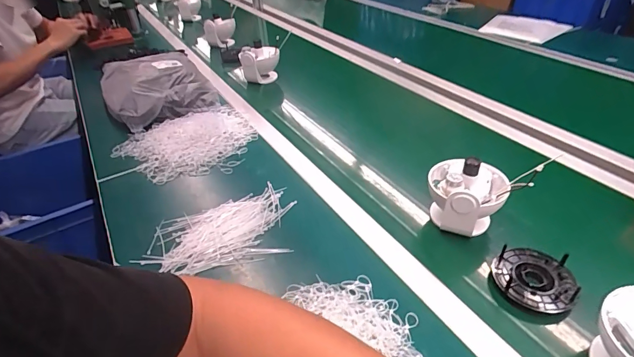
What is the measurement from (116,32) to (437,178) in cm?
118.6

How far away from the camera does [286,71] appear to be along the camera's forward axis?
1.13 meters

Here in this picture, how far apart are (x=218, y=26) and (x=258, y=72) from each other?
14.39 inches

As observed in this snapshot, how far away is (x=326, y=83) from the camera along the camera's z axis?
3.961 feet

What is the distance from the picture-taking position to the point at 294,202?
648mm

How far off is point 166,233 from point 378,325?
36.5cm

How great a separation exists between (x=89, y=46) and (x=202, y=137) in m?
0.78

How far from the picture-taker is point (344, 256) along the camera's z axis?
547 millimetres

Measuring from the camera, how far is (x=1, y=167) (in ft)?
3.79

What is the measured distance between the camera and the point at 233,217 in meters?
0.62

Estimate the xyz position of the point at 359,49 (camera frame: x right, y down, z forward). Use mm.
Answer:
(147, -445, 1279)

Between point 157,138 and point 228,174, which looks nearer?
point 228,174

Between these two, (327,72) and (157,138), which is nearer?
(157,138)

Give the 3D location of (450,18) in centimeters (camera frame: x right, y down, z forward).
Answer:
(60.7, -72.7, 167.5)

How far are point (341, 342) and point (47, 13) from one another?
4.668ft

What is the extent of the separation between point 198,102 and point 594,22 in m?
2.48

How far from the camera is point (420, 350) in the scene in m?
0.43

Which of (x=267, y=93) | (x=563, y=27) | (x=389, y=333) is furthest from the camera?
(x=563, y=27)

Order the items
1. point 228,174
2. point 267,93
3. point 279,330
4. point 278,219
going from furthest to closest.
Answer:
point 267,93, point 228,174, point 278,219, point 279,330

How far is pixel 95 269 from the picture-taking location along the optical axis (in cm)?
27.5

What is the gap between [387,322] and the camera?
45.6cm

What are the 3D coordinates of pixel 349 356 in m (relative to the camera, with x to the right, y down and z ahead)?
(0.025, 0.139, 0.287)
